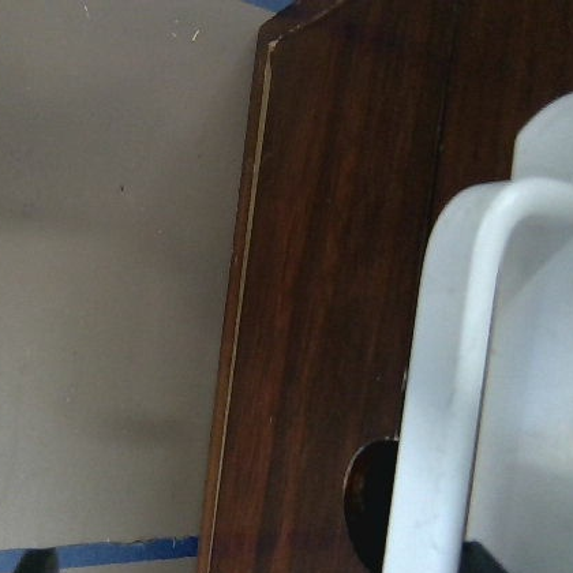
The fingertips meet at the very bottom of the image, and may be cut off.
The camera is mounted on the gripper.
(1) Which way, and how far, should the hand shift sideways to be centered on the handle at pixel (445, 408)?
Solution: 3.4 cm to the right.
